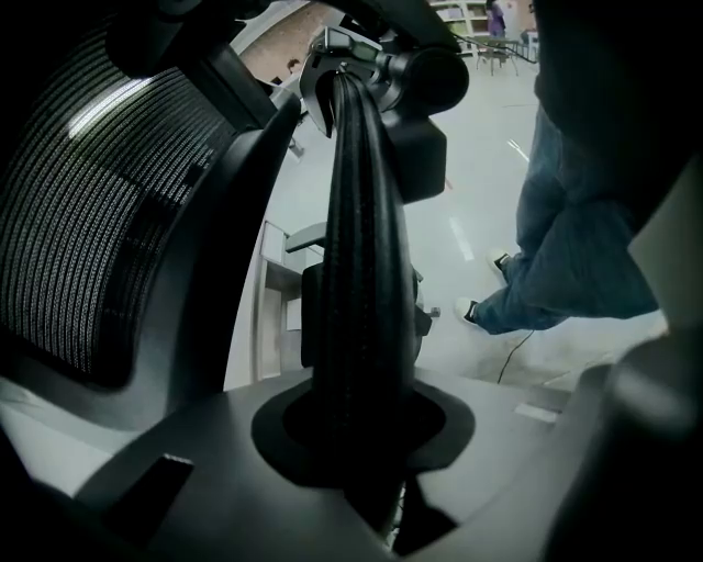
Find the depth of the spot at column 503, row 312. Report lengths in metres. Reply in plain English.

From the viewpoint of this photo, the spot at column 503, row 312 is 0.556 metres away.

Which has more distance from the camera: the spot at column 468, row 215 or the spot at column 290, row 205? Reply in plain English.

Comparing the spot at column 468, row 215 and the spot at column 290, row 205, the more distant object is the spot at column 290, row 205.

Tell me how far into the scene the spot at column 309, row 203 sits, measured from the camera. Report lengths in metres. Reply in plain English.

From where the picture was taken, the spot at column 309, row 203 is about 1.835 metres away.

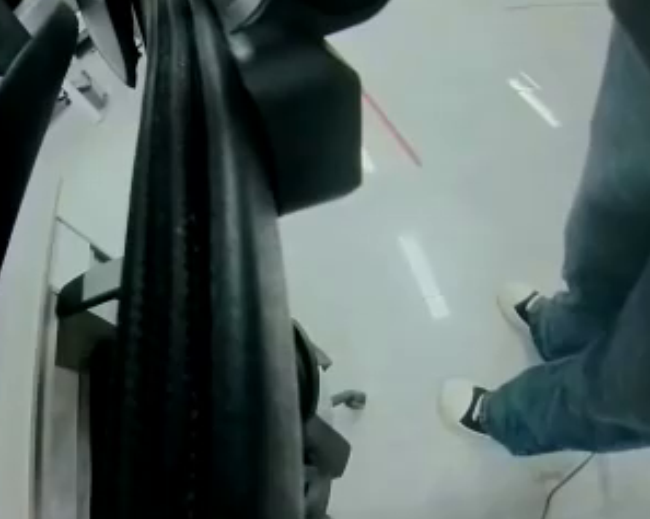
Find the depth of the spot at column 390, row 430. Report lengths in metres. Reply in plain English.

From the viewpoint of this photo, the spot at column 390, row 430 is 0.950 metres away.

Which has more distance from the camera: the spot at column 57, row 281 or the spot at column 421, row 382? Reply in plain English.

Comparing the spot at column 57, row 281 and the spot at column 421, row 382, the more distant object is the spot at column 421, row 382.

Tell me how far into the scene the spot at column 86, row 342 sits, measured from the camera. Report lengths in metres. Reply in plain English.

From where the picture was taken, the spot at column 86, row 342 is about 0.738 metres away.

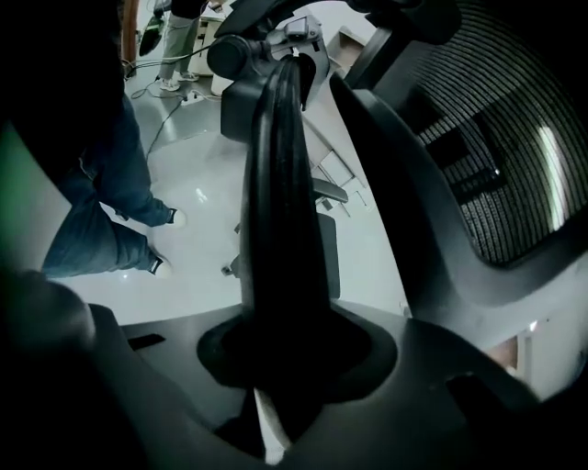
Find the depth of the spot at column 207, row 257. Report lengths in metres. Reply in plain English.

From the viewpoint of this photo, the spot at column 207, row 257 is 0.864 metres away.

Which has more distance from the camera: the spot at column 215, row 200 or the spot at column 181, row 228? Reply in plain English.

Comparing the spot at column 215, row 200 and the spot at column 181, row 228, the more distant object is the spot at column 215, row 200.

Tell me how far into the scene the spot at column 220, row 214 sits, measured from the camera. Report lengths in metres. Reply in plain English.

From where the picture was taken, the spot at column 220, row 214 is about 0.997 metres away.

